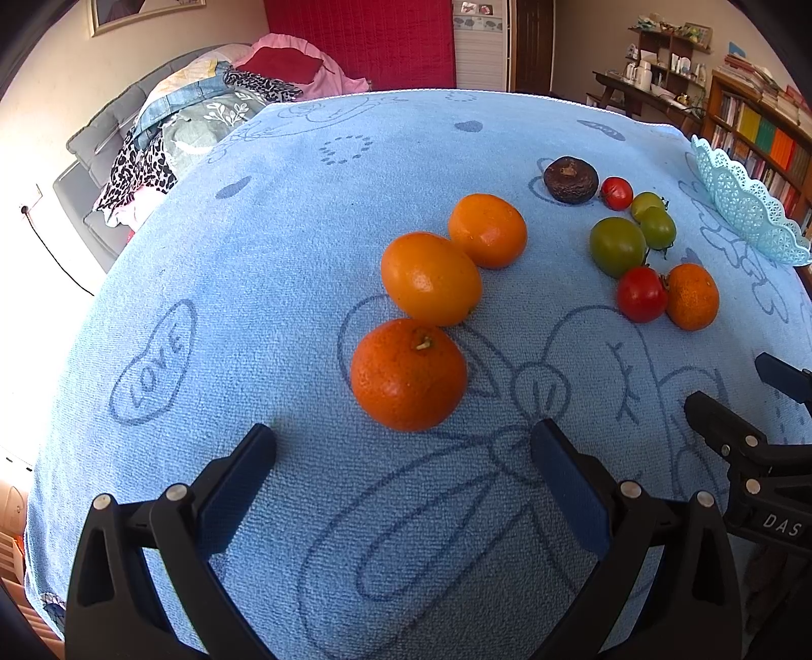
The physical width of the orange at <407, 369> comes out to 3.7 centimetres.
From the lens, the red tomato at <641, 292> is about 11.9 centimetres away.
